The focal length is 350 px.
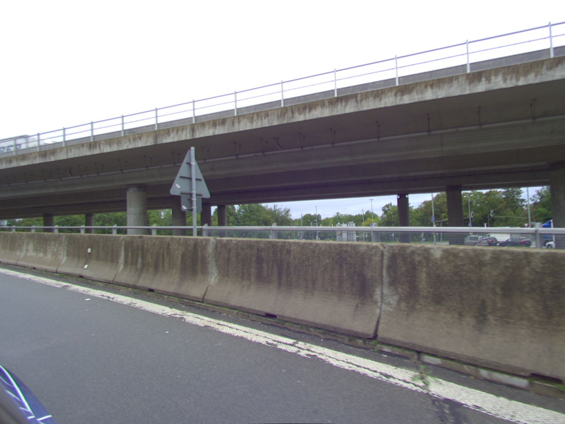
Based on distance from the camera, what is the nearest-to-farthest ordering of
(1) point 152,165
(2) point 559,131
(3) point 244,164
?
(2) point 559,131 → (3) point 244,164 → (1) point 152,165

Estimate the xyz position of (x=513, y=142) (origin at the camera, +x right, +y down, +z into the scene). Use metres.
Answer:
(9.25, -2.71, 13.74)

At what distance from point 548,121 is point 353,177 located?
12.9m

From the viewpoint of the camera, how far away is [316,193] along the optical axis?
3360cm

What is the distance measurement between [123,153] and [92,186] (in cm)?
805

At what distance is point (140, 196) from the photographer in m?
23.4

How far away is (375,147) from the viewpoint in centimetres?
1601

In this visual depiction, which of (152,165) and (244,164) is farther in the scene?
(152,165)

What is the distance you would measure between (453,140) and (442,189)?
15859 mm

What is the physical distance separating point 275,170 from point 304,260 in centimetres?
3763

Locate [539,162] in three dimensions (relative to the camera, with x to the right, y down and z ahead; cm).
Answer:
(1446, -274, 1927)

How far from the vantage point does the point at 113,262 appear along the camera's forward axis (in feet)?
25.5

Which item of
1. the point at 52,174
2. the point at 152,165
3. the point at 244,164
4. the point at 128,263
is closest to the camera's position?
the point at 128,263

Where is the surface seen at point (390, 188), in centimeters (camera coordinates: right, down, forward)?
(949, -199, 3058)

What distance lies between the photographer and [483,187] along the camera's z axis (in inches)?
1109

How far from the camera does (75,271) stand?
874 cm

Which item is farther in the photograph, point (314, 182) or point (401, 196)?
point (401, 196)

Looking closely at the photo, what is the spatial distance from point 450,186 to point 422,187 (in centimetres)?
213

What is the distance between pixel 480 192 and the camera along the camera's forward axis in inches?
1366

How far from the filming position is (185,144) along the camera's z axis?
54.6 feet

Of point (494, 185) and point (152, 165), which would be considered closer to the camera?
point (152, 165)

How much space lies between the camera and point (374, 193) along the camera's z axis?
31268mm

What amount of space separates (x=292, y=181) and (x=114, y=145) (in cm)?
1212
